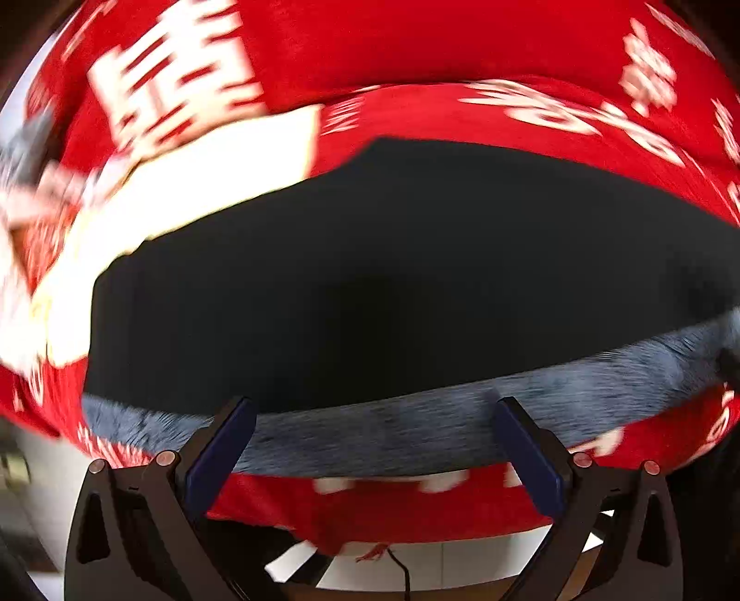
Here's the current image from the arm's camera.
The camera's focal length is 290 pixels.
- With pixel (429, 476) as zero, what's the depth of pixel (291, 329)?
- 30 mm
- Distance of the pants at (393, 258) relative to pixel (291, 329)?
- 64 mm
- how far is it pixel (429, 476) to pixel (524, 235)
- 133 mm
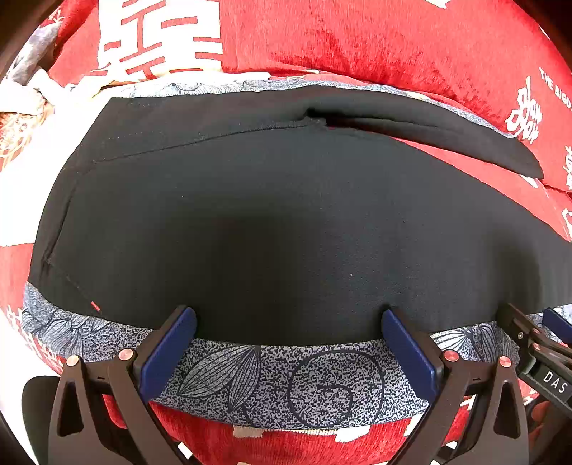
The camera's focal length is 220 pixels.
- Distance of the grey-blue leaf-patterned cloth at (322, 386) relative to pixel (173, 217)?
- 132 mm
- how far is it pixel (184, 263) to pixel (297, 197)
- 79 mm
